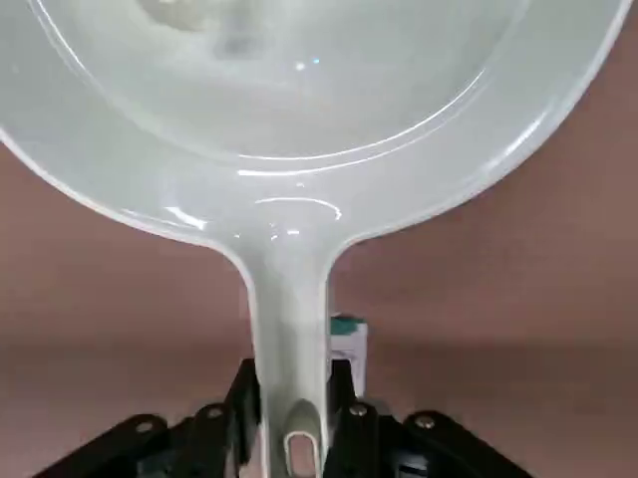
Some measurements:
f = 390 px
<question>At what distance from the camera does the spot at <288, 60> appear in inches? Round it. Leave out the unit.</question>
<answer>7</answer>
<question>I need the depth offset of the spot at <478, 254> relative to the spot at <62, 117>, please. (Unit: inches) Round it. Leave out the unit.</question>
<answer>5</answer>
<question>How far do you reckon the spot at <478, 254> is from the spot at <285, 263> in inches? Round it. Leave out the unit.</question>
<answer>7</answer>
<question>Depth estimate for the spot at <123, 356>, please. (Unit: inches) Round it. Leave out the unit.</question>
<answer>13</answer>
<question>the camera and the spot at <205, 373> more than 6 inches apart?</question>
<answer>Yes</answer>
<question>What distance separates the spot at <285, 263> from the camera in inches? Round it. Leave out the unit.</question>
<answer>6</answer>
<question>Say the depth of the spot at <587, 285>. (Unit: inches) Round it. Leave out the unit.</question>
<answer>11</answer>
